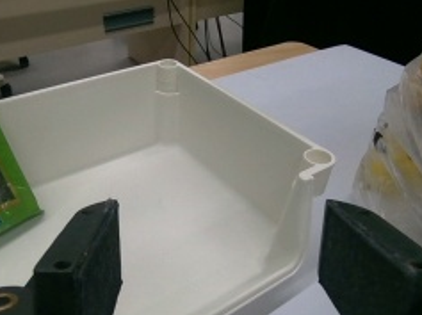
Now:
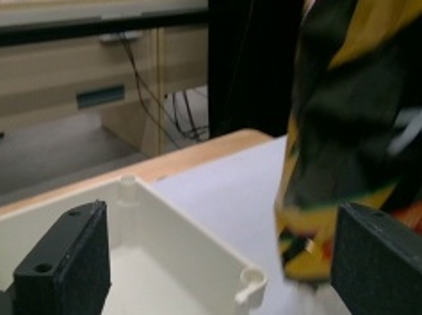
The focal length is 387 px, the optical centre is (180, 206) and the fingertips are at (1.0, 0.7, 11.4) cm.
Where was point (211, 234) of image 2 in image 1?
[267, 117]
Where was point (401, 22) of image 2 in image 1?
out of view
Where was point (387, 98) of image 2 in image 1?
out of view
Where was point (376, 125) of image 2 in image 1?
out of view
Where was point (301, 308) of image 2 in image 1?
[367, 203]
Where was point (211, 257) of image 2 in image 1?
[264, 142]
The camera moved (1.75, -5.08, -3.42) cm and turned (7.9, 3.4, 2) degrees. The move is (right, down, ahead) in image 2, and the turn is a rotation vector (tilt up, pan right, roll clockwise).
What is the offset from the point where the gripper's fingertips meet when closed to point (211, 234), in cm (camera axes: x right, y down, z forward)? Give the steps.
Match in image 1: (267, 117)
Lens distortion: small
Corrected for the turn = (267, 117) rotated by (-7.9, -3.4, -2) degrees = (239, 170)
Shift in y = 170 - 234 = -64 px
Pixels from centre = 170 - 206 = -36 px
Depth = (focal length * move down - pixels from centre * move ahead) / shift = (387 * (-5.08) - (-36) * (-3.42)) / (-64) = (-1965.96 - 123.12) / (-64) = -2089.08 / (-64) = 32.6 cm
Right of the camera = (x - centre x) * depth / focal length = (211 - 180) * 32.6 / 387 = 2.6 cm
Down from the camera = (y - centre y) * depth / focal length = (234 - 206) * 32.6 / 387 = 2.4 cm
Offset = (right, down, depth) - fingertips = (2.6, 2.4, 32.6) - (1.0, 0.7, 11.4) = (1.6, 1.7, 21.2) cm
Between the fingers? no
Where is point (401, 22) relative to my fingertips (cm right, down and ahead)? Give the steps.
Match in image 1: out of view, so can't triangulate
Depth ≈ 13.4 cm
Right of the camera = (x - centre x) * depth / focal length = (401 - 180) * 13.4 / 387 = 7.7 cm
Down from the camera = (y - centre y) * depth / focal length = (22 - 206) * 13.4 / 387 = -6.4 cm
Offset = (right, down, depth) - fingertips = (7.7, -6.4, 13.4) - (1.0, 0.7, 11.4) = (6.7, -7.1, 2.0) cm
Between the fingers? no
